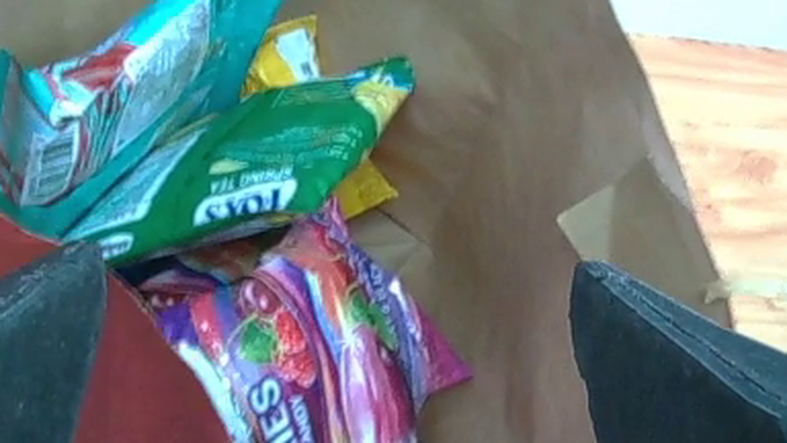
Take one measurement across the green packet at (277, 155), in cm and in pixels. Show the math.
True size ≈ 13.3 cm
Edge pixels: (79, 222), (388, 119)
Size in pixels = sqrt((388 - 79)^2 + (222 - 119)^2) = 326 px
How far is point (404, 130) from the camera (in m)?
0.409
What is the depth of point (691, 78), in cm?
67.1
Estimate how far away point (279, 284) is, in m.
0.246
